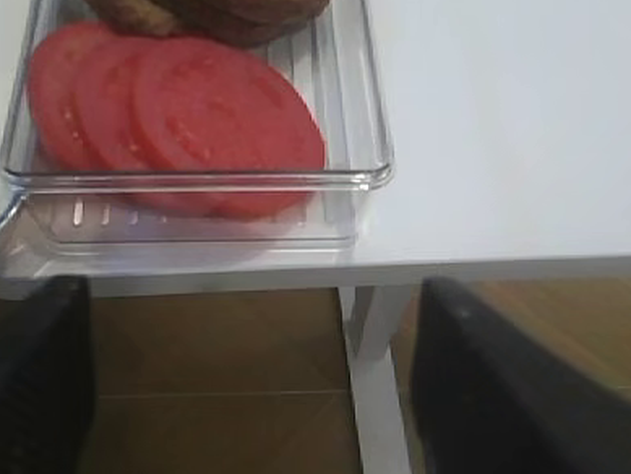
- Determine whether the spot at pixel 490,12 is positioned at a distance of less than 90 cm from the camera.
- yes
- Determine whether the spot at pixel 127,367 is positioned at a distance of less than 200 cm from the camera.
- yes
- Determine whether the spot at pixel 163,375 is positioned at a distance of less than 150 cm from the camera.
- yes
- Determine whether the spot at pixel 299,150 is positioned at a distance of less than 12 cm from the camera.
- no
